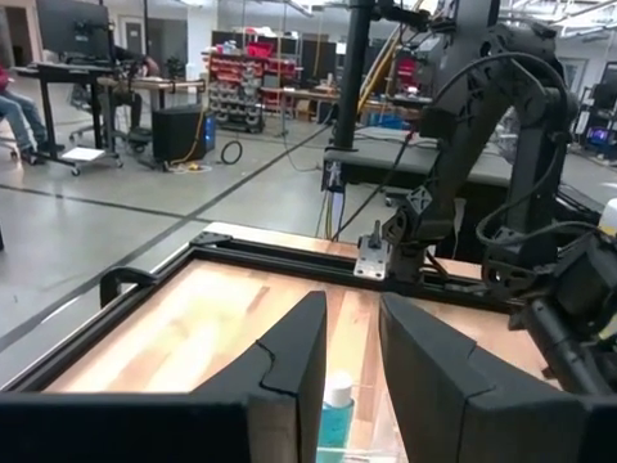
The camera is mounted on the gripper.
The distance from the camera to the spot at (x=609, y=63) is 437.2 cm.
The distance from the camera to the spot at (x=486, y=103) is 49.9 cm.
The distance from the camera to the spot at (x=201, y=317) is 57.1 cm.
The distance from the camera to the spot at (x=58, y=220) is 289.1 cm.
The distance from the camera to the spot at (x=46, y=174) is 379.9 cm.
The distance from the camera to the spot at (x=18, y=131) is 369.1 cm.
